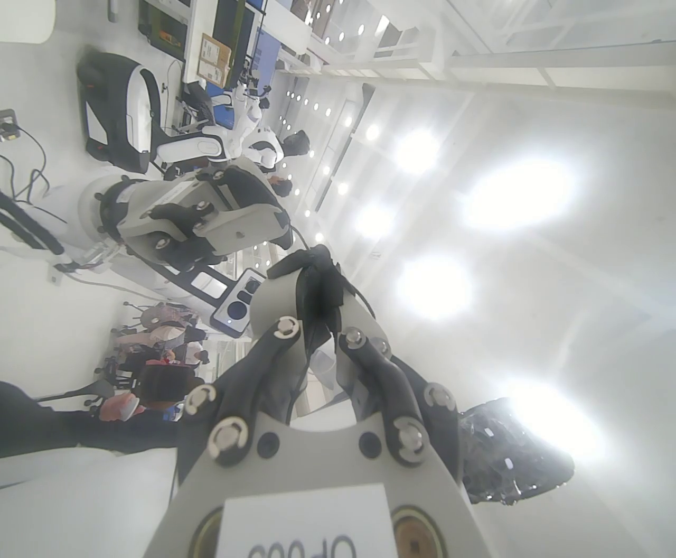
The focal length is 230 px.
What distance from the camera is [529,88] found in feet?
13.030

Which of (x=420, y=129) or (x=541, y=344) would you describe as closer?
(x=541, y=344)

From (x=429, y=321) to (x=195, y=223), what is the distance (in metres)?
4.745

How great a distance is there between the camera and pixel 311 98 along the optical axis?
7832mm

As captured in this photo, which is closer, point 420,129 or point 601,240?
point 601,240

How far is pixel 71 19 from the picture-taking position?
1.262 metres

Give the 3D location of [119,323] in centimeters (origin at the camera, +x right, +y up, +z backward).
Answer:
(-270.7, -60.4, -310.3)

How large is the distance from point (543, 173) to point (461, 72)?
2.701m

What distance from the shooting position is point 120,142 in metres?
1.539

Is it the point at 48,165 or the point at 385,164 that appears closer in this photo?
the point at 48,165

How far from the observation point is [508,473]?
410mm

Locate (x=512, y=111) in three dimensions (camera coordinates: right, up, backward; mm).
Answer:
(3231, 2856, -4052)

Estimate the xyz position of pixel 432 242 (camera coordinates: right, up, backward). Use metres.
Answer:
(2.088, 0.676, -4.550)

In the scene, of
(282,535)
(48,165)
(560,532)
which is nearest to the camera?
(282,535)

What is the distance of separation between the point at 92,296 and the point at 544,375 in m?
5.346

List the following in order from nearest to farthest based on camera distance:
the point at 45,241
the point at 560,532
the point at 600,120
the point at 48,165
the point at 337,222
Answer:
the point at 45,241
the point at 48,165
the point at 560,532
the point at 600,120
the point at 337,222

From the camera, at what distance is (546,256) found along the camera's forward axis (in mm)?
3353

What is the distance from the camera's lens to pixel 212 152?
1.903 metres

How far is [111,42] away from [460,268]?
4788mm

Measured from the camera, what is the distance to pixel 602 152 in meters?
3.208

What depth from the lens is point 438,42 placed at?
4.537 metres

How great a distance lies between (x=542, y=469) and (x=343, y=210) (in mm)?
6789

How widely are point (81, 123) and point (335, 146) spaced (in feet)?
22.968
